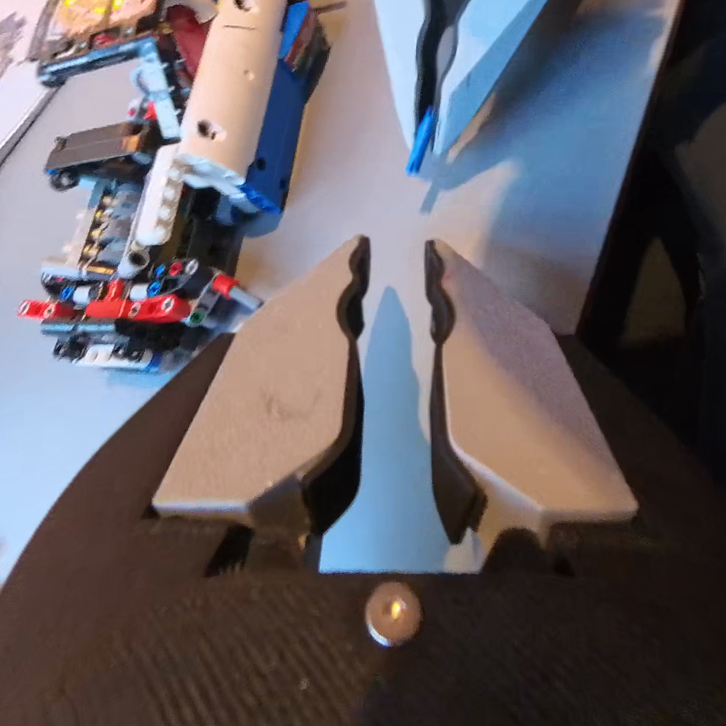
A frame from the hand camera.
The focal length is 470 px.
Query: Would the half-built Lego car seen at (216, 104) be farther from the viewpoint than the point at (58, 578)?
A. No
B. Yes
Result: B.
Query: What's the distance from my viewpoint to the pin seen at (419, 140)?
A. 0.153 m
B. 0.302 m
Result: A.
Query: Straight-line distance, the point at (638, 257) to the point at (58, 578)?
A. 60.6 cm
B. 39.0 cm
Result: B.
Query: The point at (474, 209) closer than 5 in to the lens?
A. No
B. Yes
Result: A.
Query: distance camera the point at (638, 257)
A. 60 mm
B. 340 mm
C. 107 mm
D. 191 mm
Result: B.
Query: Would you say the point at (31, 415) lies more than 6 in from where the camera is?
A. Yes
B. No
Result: A.
